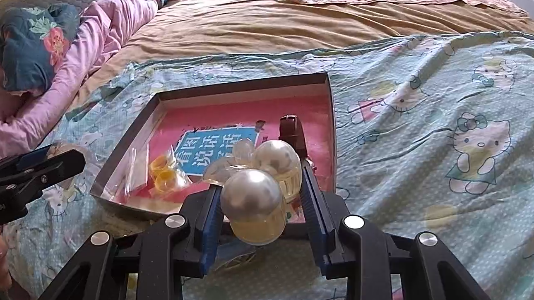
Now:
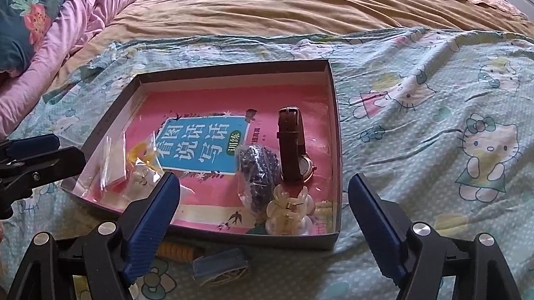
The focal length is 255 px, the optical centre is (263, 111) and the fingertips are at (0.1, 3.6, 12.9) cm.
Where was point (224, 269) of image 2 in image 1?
[236, 255]
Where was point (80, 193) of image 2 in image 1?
[108, 199]
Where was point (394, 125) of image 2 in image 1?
[388, 128]
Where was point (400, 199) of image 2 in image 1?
[391, 192]
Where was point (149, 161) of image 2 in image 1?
[170, 169]
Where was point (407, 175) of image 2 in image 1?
[399, 171]
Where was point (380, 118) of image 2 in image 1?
[375, 123]
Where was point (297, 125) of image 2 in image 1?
[296, 130]
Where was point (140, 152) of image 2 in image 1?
[161, 161]
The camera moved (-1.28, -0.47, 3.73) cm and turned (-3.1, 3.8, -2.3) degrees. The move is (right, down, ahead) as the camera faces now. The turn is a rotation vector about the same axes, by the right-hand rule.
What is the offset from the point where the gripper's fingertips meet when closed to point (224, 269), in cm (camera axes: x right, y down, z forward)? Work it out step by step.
Same point in image 1: (236, 255)
Lens distortion: too large to triangulate
Estimated depth ≈ 15.8 cm
Right of the camera ≈ -2.9 cm
Down from the camera ≈ 11.6 cm
Offset = (right, down, depth) - fingertips = (-2.9, 11.6, 15.8) - (0.1, 3.6, 12.9) = (-3.0, 8.0, 2.9) cm
Between the fingers? no
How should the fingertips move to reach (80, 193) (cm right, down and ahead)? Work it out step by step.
Same point in image 1: (108, 199)
Lens distortion: too large to triangulate
Estimated depth ≈ 24.4 cm
Right of the camera ≈ -22.8 cm
Down from the camera ≈ 10.3 cm
Offset = (right, down, depth) - fingertips = (-22.8, 10.3, 24.4) - (0.1, 3.6, 12.9) = (-22.9, 6.7, 11.5) cm
Between the fingers? no
